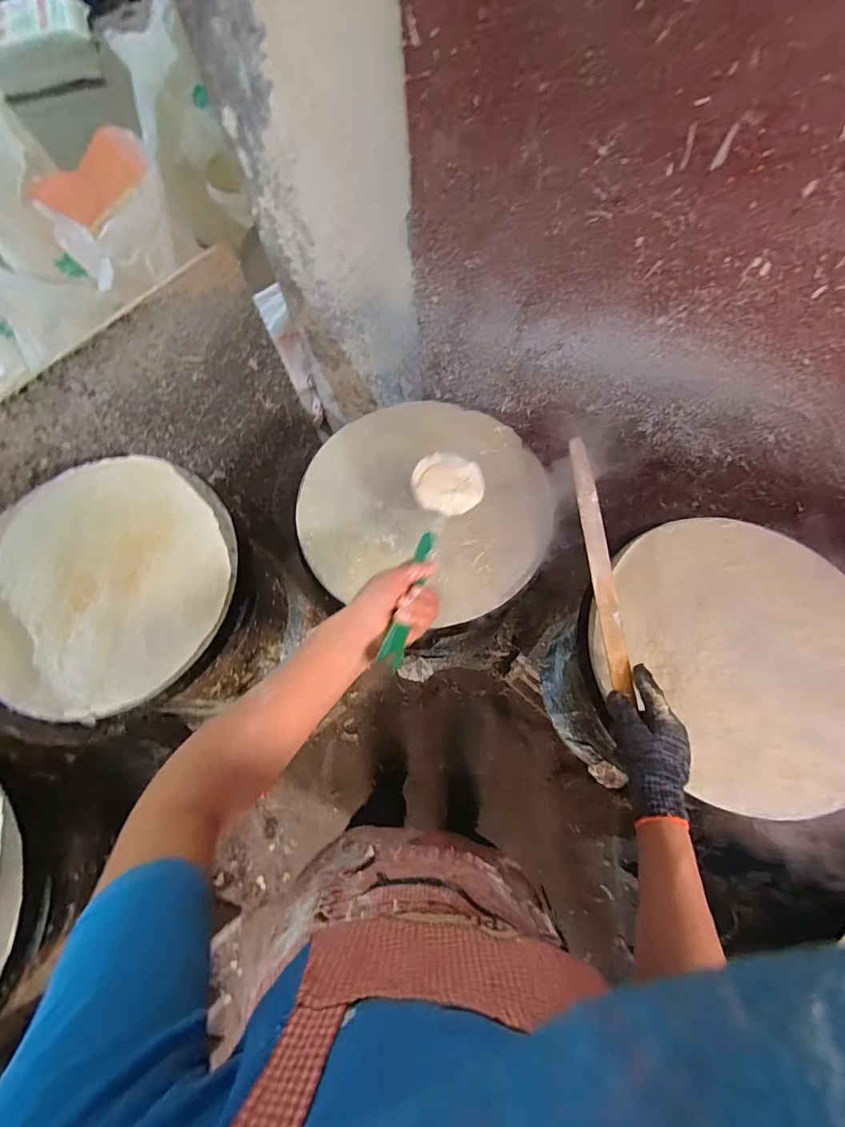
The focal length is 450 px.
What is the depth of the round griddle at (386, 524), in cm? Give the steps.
Opposite edges: (295, 514), (555, 514)
True size ≈ 39.0 cm
Size in pixels = 555 - 295 = 260 px
Distance from the camera = focal length * true size / size in pixels = 450 * 39.0 / 260 = 67.5 cm
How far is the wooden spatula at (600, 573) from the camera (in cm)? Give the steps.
Opposite edges: (575, 436), (624, 695)
True size ≈ 34.3 cm
Size in pixels = sqrt((624 - 575)^2 + (695 - 436)^2) = 264 px
Distance from the camera = focal length * true size / size in pixels = 450 * 34.3 / 264 = 58.5 cm
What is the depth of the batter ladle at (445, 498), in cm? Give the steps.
Opposite edges: (475, 463), (377, 663)
True size ≈ 25.2 cm
Size in pixels = sqrt((475 - 377)^2 + (663 - 463)^2) = 223 px
Distance from the camera = focal length * true size / size in pixels = 450 * 25.2 / 223 = 50.9 cm
